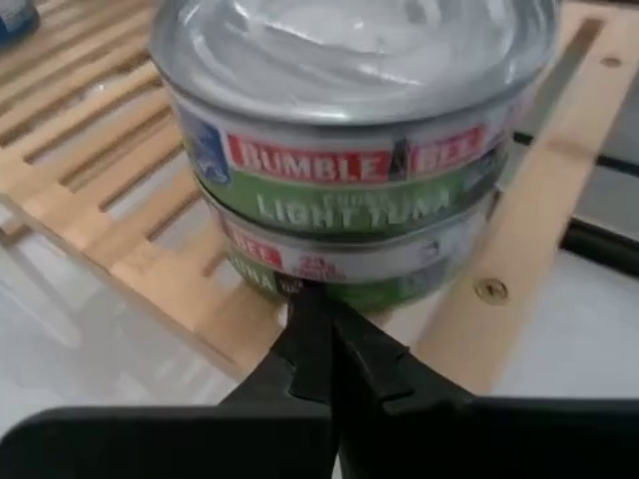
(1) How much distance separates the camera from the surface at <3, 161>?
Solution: 6.7 inches.
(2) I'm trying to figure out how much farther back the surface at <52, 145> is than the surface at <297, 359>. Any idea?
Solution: 4.3 inches.
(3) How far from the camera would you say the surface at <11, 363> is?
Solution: 11.4 inches.
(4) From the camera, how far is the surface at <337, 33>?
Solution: 3.8 inches.
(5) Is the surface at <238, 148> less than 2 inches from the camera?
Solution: No.
